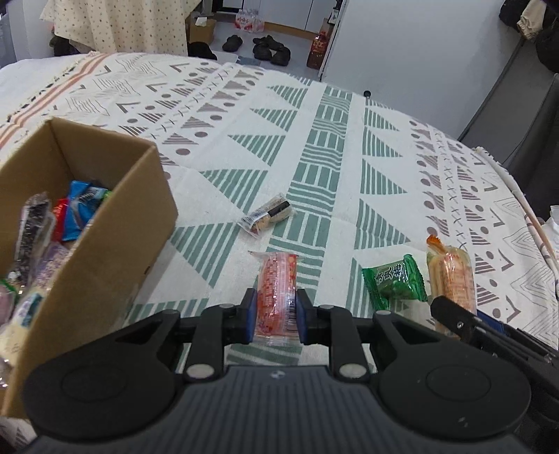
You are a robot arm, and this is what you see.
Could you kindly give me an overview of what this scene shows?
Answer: A black gripper reaches over a table covered with a patterned cloth, where a few small packaged items are lying. An open cardboard box holding more colourful packages stands on the left, and some dark shoes can be seen in the background.
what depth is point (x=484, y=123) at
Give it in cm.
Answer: 100.4
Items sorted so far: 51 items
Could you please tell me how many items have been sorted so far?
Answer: 51 items
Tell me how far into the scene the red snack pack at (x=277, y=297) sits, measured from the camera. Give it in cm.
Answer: 13.7
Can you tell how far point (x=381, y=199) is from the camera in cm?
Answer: 30.4
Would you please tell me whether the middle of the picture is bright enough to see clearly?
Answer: Yes, the middle of the picture is well lit and easy to see.
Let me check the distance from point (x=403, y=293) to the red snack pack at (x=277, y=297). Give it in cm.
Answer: 13.3
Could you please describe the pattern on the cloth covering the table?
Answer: The cloth is white with triangles filled with green stripes, along with rows of small dark geometric shapes.
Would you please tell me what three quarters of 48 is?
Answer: Three quarters of 48 is 36.
